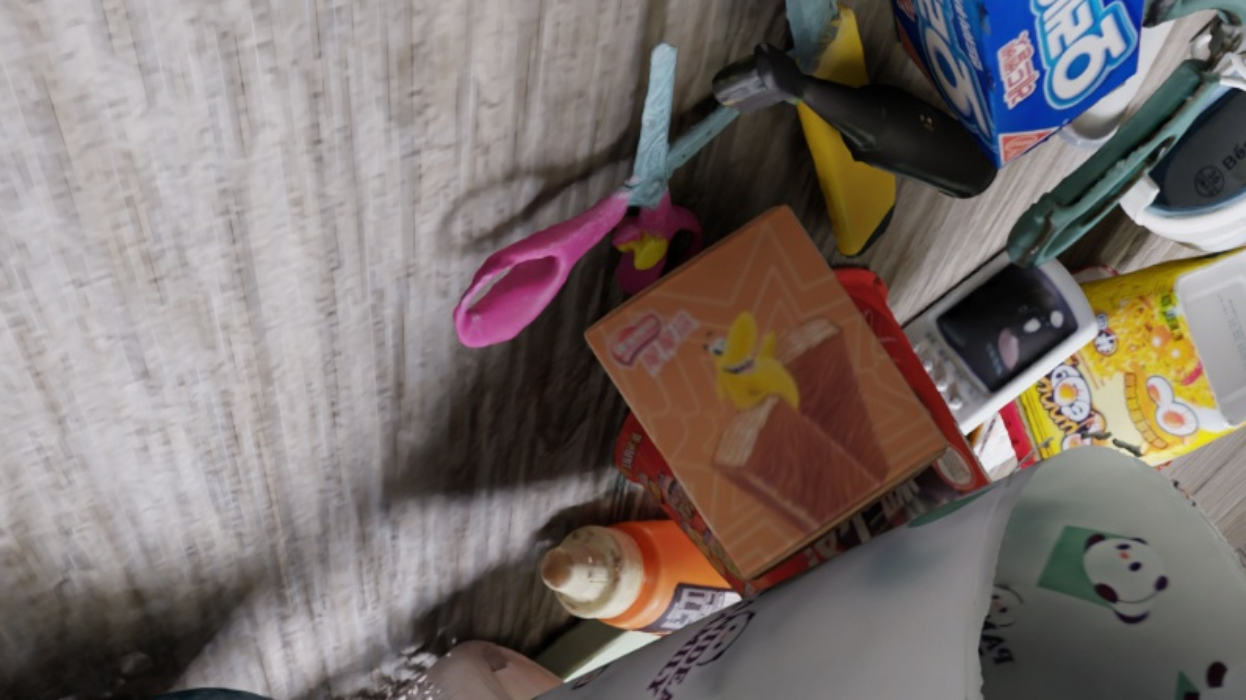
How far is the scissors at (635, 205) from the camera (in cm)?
41.5
